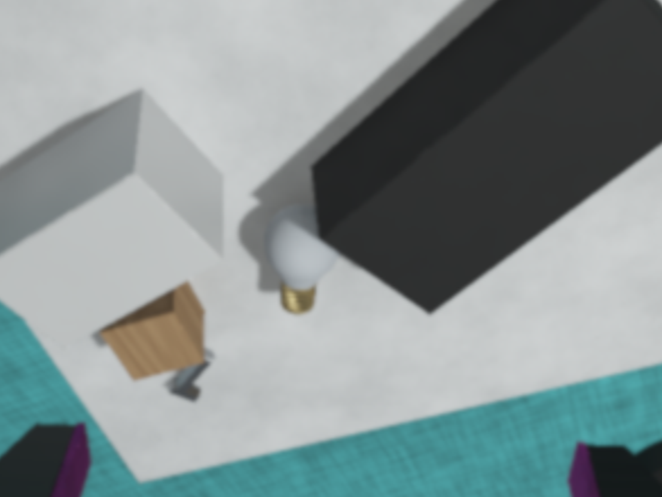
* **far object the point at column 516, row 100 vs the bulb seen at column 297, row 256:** the bulb seen at column 297, row 256
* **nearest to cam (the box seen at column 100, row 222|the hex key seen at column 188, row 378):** the box
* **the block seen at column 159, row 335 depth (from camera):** 44.4 cm
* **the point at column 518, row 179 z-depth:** 38.2 cm
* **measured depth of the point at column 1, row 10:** 37.5 cm
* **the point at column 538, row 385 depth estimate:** 54.4 cm
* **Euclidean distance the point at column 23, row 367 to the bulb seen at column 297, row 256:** 17.5 cm
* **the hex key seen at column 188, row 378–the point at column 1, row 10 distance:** 21.0 cm
